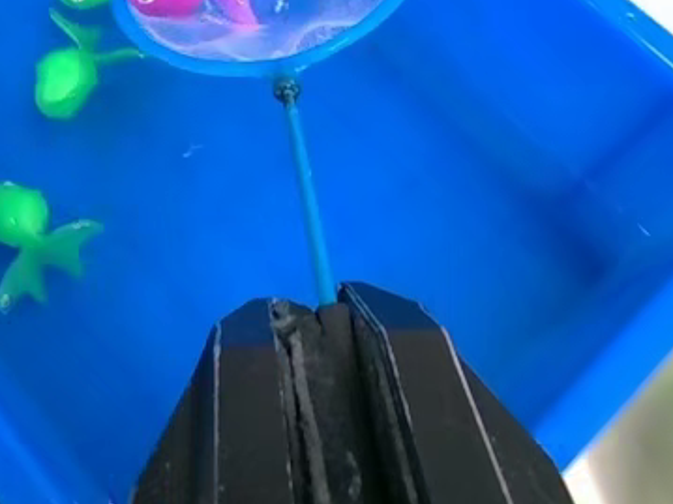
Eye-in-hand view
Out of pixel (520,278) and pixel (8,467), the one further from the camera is pixel (520,278).
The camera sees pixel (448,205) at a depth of 9.1 inches.
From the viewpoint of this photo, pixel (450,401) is 2.6 inches away.
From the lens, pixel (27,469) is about 4.8 inches away.
